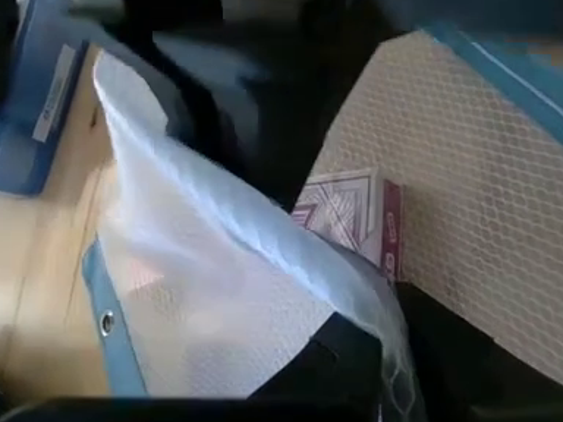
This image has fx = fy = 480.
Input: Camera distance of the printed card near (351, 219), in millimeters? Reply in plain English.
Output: The z-distance from the camera to the printed card near (351, 219) is 186 mm.
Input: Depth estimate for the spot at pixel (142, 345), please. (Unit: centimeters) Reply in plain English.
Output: Along the camera's viewing axis, the spot at pixel (142, 345) is 25.3 cm out.
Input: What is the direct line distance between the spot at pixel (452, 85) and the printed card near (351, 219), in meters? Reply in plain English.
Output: The actual distance between the spot at pixel (452, 85) and the printed card near (351, 219) is close to 0.067 m.
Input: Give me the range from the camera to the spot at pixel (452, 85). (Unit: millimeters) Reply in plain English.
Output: The spot at pixel (452, 85) lies at roughly 183 mm from the camera.
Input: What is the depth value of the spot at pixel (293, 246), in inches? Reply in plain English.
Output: The distance between the lens and the spot at pixel (293, 246) is 4.3 in.
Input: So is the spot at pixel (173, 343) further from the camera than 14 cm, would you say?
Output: Yep
